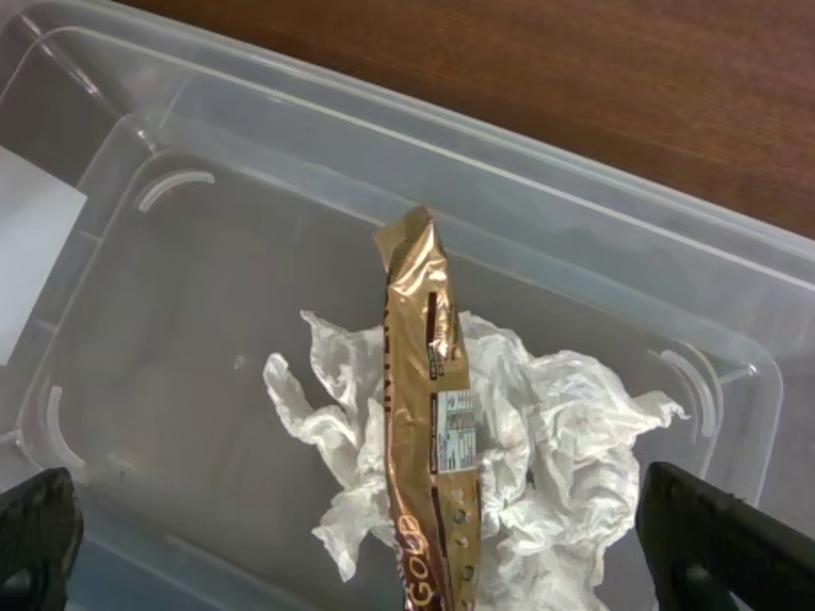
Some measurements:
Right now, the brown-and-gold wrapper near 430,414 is 12 cm from the gripper tips.
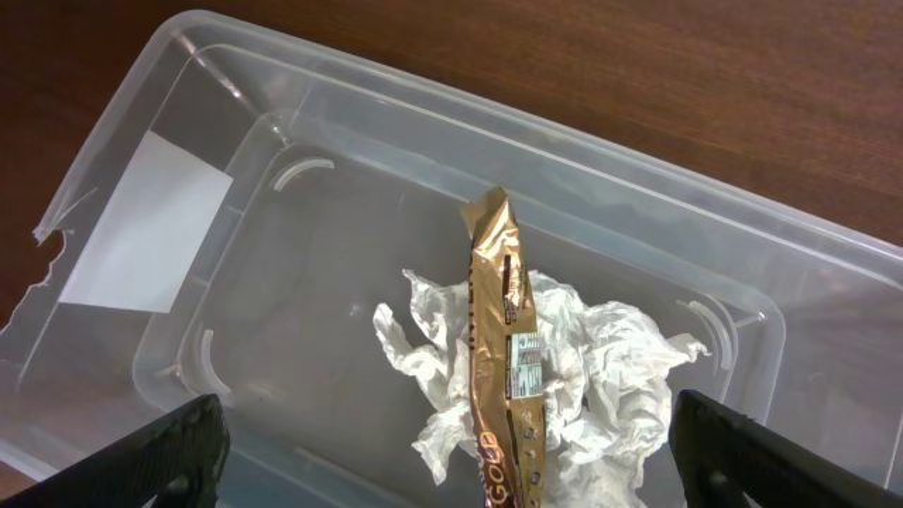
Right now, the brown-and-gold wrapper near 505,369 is 12 cm from the gripper tips.
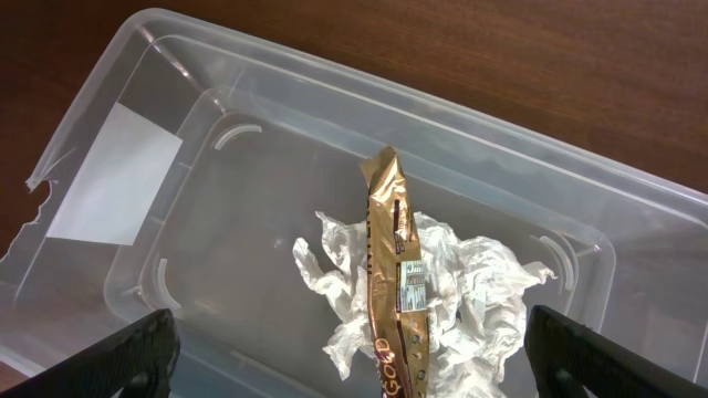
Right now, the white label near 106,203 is 20 cm from the gripper tips.
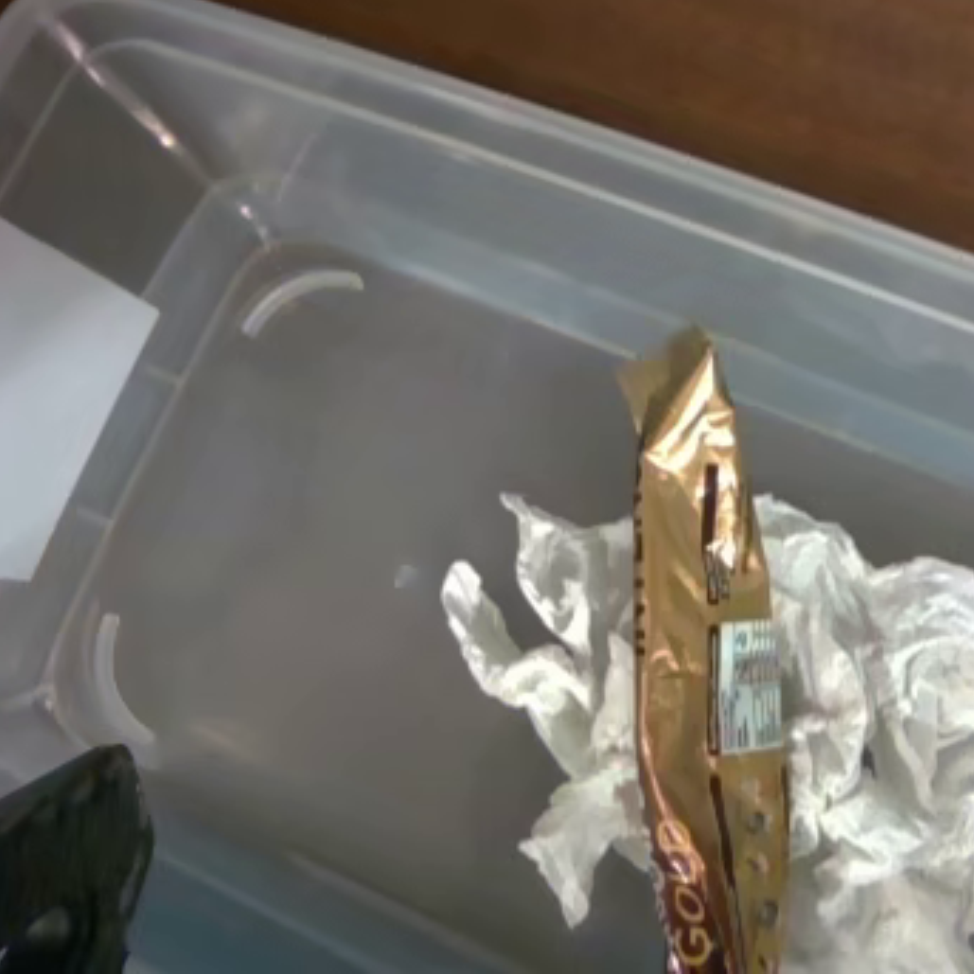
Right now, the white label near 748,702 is 13 cm from the gripper tips.
